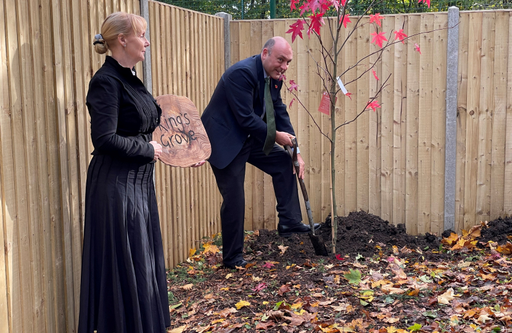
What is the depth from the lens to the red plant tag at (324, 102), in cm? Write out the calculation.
Edge pixels: (328, 93), (322, 113)
Physical size parallel to the image plane ≈ 18.5 cm
Size in the image = √((328 − 322)² + (113 − 93)²) = 21 px
Focal length ≈ 530 px
Distance = focal length × physical size / size in the image = 530 × 18.5 / 21 = 466.9 cm
